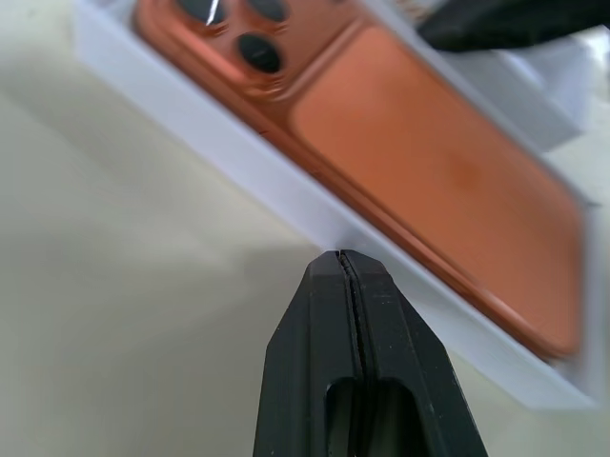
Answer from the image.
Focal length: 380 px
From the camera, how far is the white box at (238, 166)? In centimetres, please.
I'd say 9.6 cm.
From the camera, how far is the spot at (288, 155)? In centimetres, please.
I'd say 9.5 cm.
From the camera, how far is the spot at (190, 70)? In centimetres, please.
I'd say 8.7 cm.
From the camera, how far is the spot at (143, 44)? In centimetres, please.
I'd say 8.4 cm.
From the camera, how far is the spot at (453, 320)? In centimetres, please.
I'd say 10.1 cm.
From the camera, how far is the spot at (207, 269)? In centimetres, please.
I'd say 9.2 cm.
